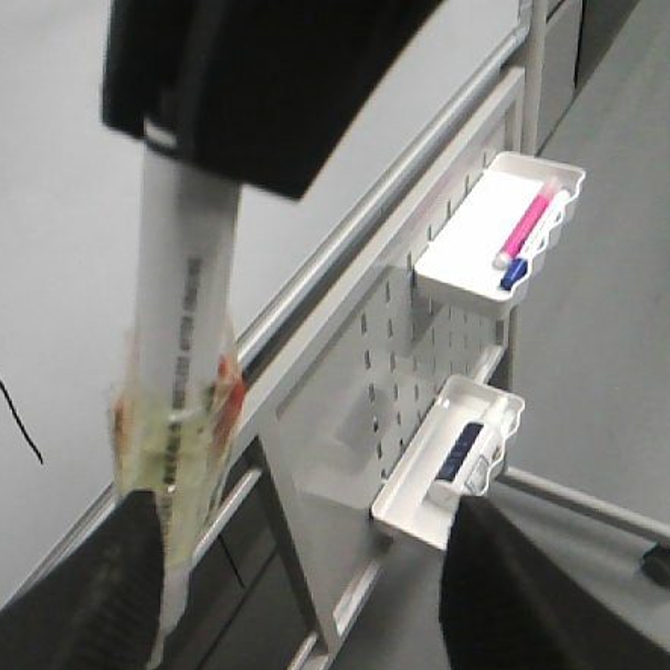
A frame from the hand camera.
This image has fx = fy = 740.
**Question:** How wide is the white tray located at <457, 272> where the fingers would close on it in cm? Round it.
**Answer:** around 9 centimeters

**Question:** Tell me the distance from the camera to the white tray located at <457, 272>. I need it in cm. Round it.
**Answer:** around 64 centimeters

